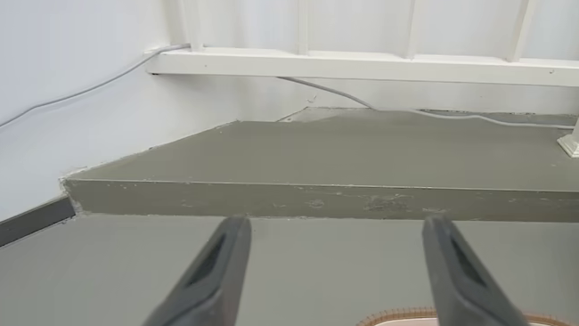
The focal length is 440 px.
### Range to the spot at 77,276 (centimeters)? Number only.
69.5

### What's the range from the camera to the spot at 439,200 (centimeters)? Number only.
76.6

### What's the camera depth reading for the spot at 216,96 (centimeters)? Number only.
92.8

